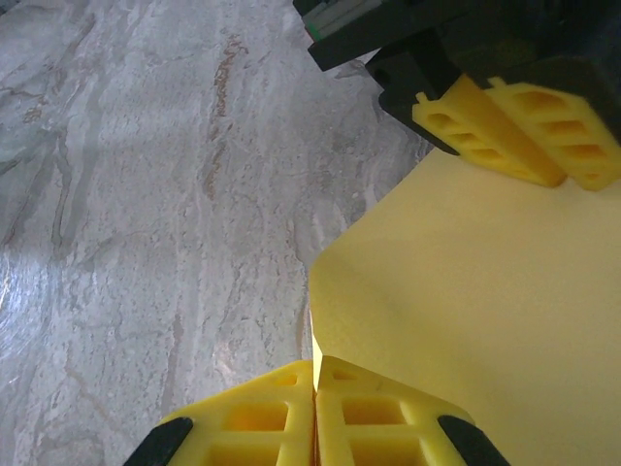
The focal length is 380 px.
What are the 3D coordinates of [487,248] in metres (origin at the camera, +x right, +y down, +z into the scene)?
(0.061, 0.005, 0.131)

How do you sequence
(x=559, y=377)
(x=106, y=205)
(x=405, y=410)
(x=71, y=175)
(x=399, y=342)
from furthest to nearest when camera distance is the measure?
(x=71, y=175) → (x=106, y=205) → (x=399, y=342) → (x=559, y=377) → (x=405, y=410)

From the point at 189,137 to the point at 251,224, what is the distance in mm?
79

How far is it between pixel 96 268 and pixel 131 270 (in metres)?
0.024

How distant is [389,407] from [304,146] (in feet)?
0.445

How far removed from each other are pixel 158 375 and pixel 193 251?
5.5cm

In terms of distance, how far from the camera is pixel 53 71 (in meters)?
0.317

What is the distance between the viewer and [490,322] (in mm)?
121

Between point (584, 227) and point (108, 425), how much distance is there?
0.190m

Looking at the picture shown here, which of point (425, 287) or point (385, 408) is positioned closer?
point (385, 408)

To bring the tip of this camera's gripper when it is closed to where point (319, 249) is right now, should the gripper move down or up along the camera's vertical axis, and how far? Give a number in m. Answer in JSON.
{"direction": "up", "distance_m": 0.029}

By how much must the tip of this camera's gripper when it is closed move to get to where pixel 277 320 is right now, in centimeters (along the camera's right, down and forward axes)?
(-1.4, -0.1, 5.4)

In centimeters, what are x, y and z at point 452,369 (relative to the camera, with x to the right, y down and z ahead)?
(4.5, 4.3, 11.9)

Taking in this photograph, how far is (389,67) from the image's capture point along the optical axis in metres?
0.106

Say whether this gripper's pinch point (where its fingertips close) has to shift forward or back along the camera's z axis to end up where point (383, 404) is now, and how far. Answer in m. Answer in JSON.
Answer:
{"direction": "back", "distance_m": 0.023}

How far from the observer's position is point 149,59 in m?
0.270

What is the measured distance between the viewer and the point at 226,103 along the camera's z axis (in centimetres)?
21.8

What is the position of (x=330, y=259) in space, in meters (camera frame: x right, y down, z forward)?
(0.007, 0.010, 0.151)

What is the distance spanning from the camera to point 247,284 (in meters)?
0.159

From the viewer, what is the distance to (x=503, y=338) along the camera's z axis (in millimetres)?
118

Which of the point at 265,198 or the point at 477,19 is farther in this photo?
the point at 265,198

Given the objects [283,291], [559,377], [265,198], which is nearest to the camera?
[559,377]

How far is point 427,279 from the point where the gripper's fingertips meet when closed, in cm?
6.0

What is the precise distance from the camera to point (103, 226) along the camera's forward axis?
0.683ft

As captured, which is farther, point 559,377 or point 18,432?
point 18,432

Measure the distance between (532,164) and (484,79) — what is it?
0.162 ft

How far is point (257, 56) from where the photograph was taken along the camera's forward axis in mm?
226
